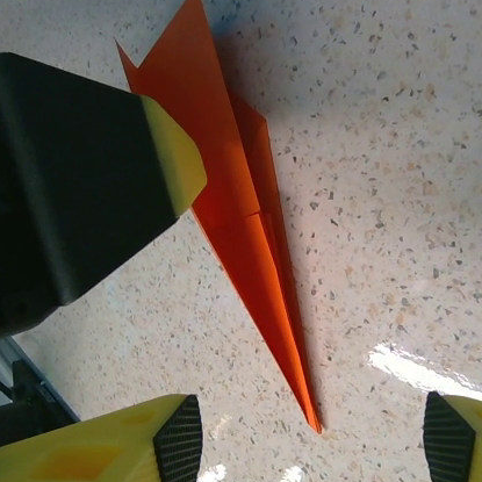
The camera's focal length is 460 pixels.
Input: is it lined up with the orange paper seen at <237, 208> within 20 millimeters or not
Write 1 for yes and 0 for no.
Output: 0
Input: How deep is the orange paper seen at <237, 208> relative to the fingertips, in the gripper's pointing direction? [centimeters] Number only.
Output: 11.7
